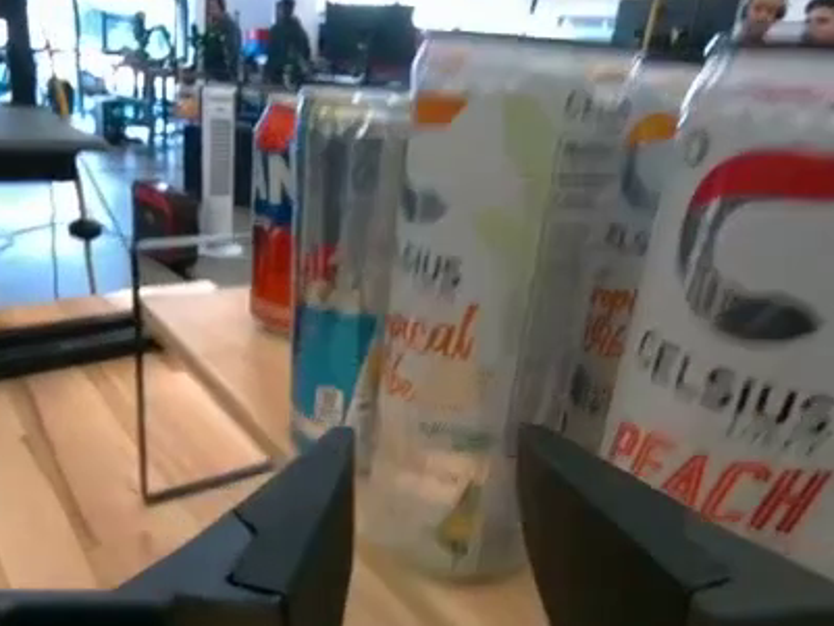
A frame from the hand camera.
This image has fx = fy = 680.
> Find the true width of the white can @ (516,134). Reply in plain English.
I'd estimate 5.0 cm.
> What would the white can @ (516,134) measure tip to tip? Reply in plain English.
Approximately 15.1 cm.
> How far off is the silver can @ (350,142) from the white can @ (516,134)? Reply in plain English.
Roughly 7.3 cm.
